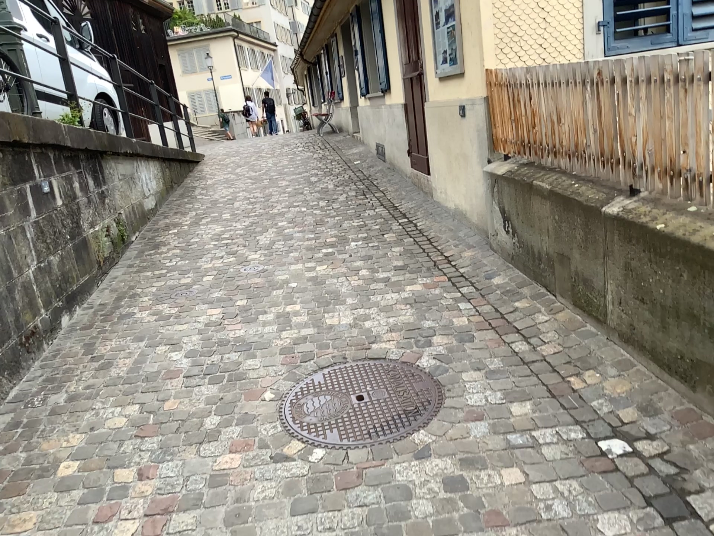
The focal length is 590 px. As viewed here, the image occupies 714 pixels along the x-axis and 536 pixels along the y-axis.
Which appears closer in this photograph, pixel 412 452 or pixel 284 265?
pixel 412 452

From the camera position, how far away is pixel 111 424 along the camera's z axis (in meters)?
2.70

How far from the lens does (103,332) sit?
377 centimetres

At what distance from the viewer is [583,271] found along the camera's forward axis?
291 cm

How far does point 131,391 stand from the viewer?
2986 millimetres

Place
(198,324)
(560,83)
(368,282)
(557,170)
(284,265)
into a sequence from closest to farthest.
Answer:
(560,83) → (557,170) → (198,324) → (368,282) → (284,265)

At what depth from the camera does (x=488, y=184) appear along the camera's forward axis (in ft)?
13.6

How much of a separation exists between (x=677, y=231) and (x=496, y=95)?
1.89 metres

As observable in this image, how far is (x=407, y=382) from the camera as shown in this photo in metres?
2.81

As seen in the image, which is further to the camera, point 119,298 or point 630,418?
point 119,298

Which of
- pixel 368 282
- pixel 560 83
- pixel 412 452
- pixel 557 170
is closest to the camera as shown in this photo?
pixel 412 452

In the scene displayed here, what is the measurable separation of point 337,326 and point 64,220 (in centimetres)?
223

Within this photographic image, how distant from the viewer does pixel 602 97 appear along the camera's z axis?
8.68ft

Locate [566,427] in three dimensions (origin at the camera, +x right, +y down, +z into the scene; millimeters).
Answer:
(850, 626, 2342)

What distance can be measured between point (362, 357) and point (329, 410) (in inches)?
20.4

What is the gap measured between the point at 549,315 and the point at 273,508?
1.88m

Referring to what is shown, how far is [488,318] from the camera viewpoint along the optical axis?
337cm

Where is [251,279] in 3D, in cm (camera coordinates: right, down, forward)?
(-75, 8, 447)

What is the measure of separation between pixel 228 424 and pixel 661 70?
7.39 ft

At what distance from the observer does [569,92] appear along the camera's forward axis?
292 cm

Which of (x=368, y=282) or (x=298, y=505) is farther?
(x=368, y=282)

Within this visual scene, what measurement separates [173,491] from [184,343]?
1.38 m

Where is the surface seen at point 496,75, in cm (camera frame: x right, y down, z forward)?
(92, -122, 375)
